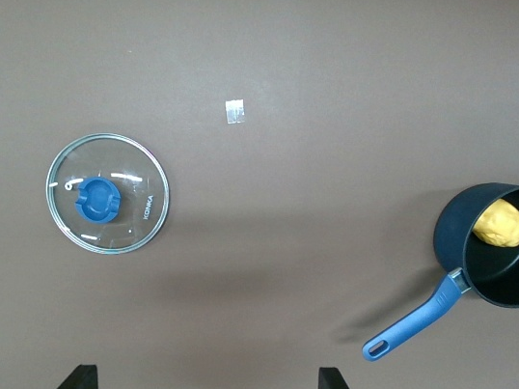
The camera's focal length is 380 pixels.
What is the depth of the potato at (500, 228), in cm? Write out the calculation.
Physical size ≈ 6.1 cm
Endpoints: (490, 245), (514, 206)
Size in the image = sqrt((514 - 490)^2 + (245 - 206)^2) = 46 px
Depth = focal length * physical size / size in the image = 380 * 6.1 / 46 = 50.4 cm
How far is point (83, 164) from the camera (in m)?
0.524
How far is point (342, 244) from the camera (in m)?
0.566
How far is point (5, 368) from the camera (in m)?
0.595
